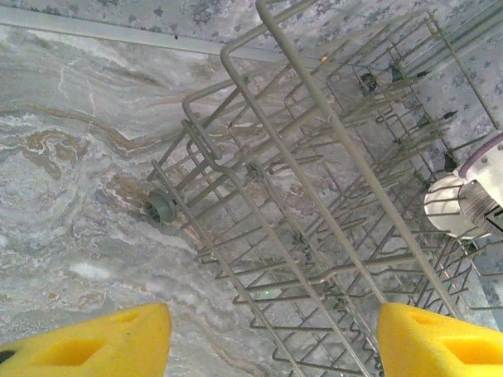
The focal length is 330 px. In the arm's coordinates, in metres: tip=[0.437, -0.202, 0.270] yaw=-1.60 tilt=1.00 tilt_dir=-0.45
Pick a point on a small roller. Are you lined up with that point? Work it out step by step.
Small roller: pixel (159, 207)
Where the gripper would land, going straight down: (121, 337)
Error right in the image ≈ 0.008 m
Error up in the image ≈ 0.113 m
Image right, in the arm's axes = (cos(yaw), sin(yaw)) = (cos(-1.60), sin(-1.60)) = (-0.029, -1.000)
Image up, in the arm's axes = (-sin(yaw), cos(yaw)) = (1.000, -0.029)
Move = error right · image right + error up · image up = 0.008 · (-0.029, -1.000) + 0.113 · (1.000, -0.029) = (0.113, -0.011) m
New position = tip + move = (0.437, -0.202) + (0.113, -0.011) = (0.550, -0.213) m
Distance to move = √(0.113² + (-0.011)²) = 0.114 m
Lined up (within 0.02 m)? 0.114 ≥ 0.02, so no
